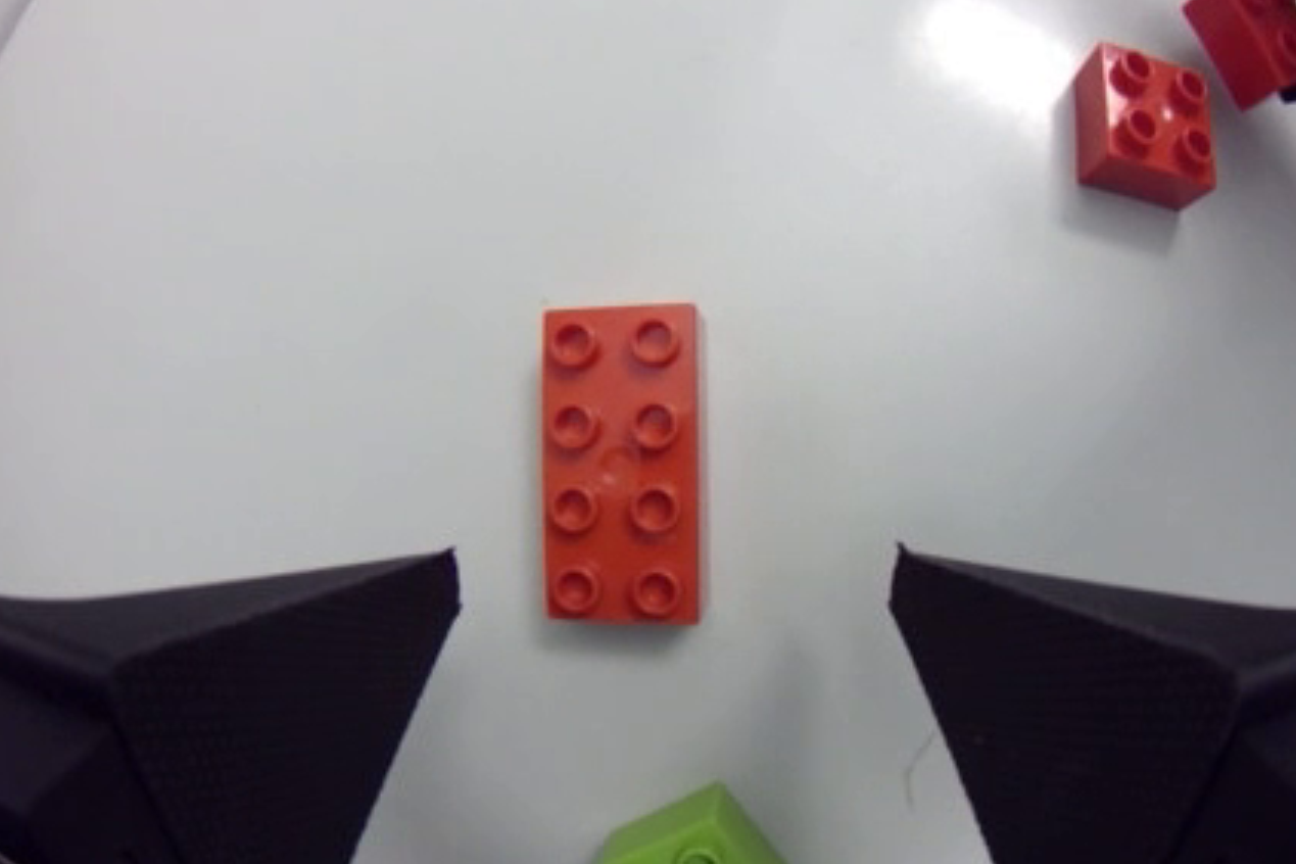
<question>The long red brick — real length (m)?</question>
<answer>0.062 metres</answer>
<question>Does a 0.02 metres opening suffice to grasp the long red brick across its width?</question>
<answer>no</answer>
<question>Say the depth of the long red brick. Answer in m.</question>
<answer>0.133 metres</answer>
